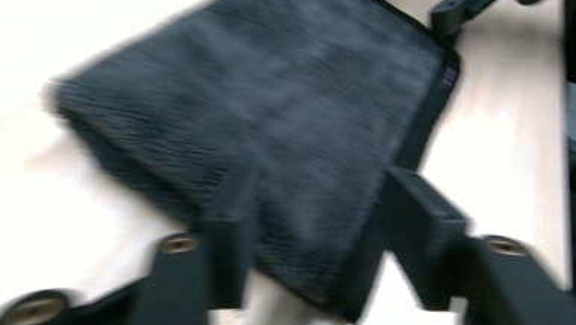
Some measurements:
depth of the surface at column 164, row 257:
64 mm
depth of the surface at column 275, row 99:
168 mm
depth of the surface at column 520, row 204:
184 mm
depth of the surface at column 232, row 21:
188 mm
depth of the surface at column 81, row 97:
129 mm
